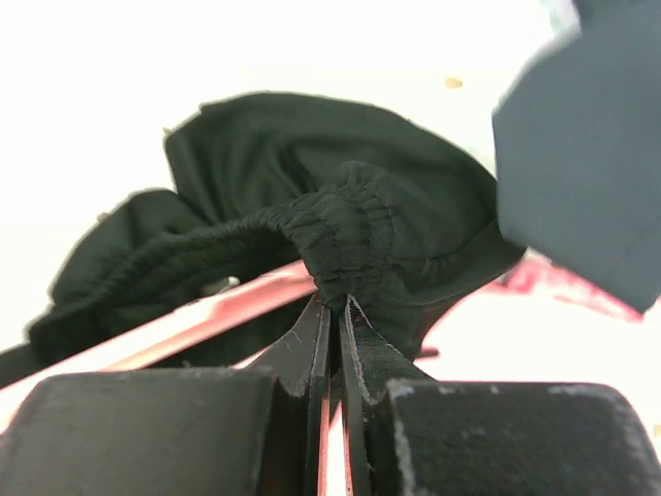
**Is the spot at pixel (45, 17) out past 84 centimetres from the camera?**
No.

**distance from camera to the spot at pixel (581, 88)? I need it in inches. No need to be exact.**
~8 inches.

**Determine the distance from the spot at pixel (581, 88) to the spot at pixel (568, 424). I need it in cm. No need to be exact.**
~22 centimetres.

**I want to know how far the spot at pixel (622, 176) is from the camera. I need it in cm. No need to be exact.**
~19 centimetres.

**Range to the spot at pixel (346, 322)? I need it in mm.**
~112 millimetres.

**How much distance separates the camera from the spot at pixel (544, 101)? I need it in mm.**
~204 millimetres.

